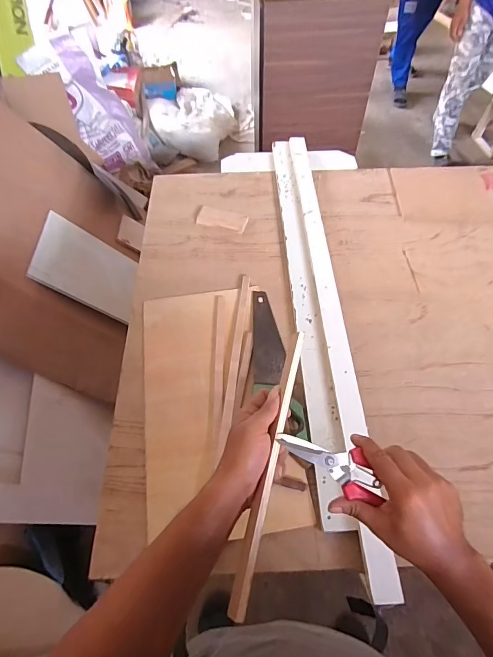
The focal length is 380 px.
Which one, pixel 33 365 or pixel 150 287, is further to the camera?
pixel 33 365

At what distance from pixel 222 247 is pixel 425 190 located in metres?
0.689

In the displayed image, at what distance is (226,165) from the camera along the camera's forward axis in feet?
4.351

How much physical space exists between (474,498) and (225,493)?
0.600 m

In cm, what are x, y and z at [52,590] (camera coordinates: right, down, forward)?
(-55.7, 75.3, 109.2)

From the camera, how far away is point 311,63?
1.485 meters

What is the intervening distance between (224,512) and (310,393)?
19.25 inches

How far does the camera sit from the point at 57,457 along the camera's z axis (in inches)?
49.68

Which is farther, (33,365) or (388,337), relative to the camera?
(33,365)

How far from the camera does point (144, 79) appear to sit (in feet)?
7.477

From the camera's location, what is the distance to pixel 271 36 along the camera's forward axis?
54.73 inches

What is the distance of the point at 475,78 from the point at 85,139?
2.095m

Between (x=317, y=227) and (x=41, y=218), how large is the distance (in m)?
1.067

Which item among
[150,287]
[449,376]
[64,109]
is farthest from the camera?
[64,109]

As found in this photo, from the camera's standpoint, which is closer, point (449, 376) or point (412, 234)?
point (449, 376)

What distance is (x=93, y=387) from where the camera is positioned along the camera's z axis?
146.5 cm

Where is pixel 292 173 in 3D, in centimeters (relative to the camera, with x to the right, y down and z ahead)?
(15.1, -51.1, 125.6)

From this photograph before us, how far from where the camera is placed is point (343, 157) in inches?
52.51

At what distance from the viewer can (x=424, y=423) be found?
824mm

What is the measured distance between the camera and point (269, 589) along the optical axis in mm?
1258

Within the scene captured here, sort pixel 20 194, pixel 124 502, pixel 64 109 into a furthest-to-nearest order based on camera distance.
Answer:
1. pixel 64 109
2. pixel 20 194
3. pixel 124 502

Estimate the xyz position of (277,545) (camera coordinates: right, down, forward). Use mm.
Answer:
(57, 400, 702)

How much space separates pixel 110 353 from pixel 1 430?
0.467 meters
